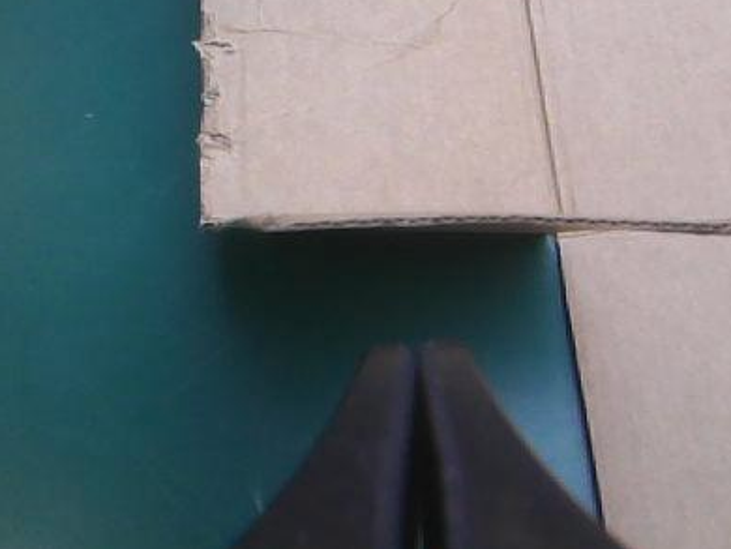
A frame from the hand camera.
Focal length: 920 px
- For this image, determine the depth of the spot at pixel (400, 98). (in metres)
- About 0.246 metres.
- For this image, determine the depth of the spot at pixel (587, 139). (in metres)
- About 0.254 metres.
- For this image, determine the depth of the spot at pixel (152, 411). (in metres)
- About 0.237 metres.
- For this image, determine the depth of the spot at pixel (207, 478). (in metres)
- About 0.232 metres.
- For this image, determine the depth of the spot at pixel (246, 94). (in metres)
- About 0.242 metres.
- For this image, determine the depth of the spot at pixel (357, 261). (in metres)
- About 0.247 metres.
